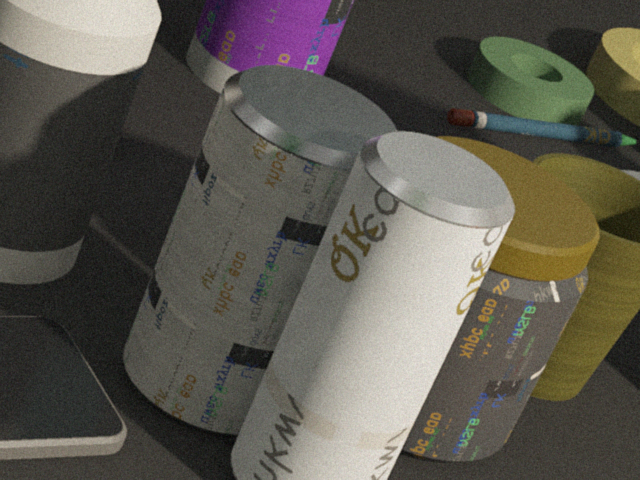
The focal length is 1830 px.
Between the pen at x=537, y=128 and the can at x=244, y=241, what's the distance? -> About 419 millimeters.
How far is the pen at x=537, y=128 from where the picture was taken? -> About 1005 millimeters.
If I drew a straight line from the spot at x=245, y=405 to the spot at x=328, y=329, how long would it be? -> About 73 millimeters.
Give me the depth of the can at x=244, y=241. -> About 617 millimeters.
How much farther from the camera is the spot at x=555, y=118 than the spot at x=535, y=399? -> About 264 millimeters.
